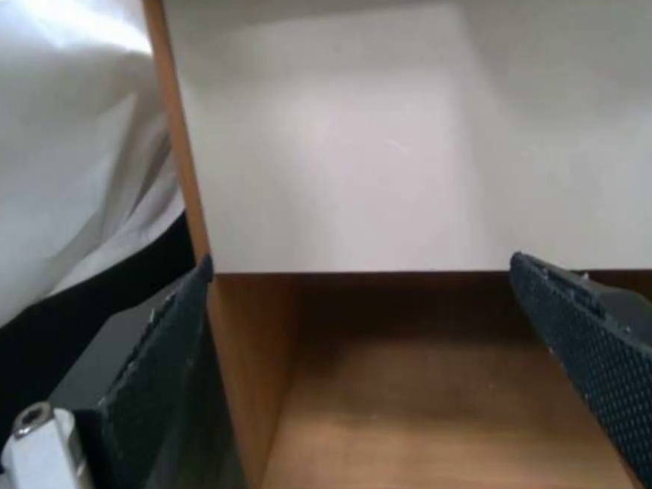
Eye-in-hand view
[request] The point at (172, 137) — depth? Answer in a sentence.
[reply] The distance between the lens and the point at (172, 137) is 9.9 inches.
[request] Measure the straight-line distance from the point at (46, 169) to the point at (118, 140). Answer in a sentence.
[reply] A string stretched from the point at (46, 169) to the point at (118, 140) would measure 2.4 inches.
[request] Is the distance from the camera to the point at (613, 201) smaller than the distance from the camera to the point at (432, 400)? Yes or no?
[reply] yes
